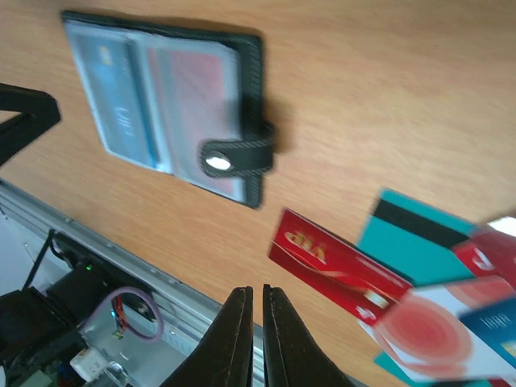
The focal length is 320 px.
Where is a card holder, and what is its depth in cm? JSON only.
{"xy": [174, 93], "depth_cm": 18.2}
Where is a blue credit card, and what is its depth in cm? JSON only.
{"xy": [493, 322], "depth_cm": 15.3}
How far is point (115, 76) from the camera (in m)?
0.201
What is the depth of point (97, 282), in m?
0.416
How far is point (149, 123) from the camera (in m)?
0.209
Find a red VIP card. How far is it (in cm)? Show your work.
Pixel: (305, 249)
Edge pixels: (277, 230), (392, 306)
Span in the image = √((392 - 277)² + (306 - 230)²) = 138 px
Physical span ≈ 8.3 cm
Depth = focal length × physical span / span in the image = 320 × 8.3 / 138 = 19.2 cm
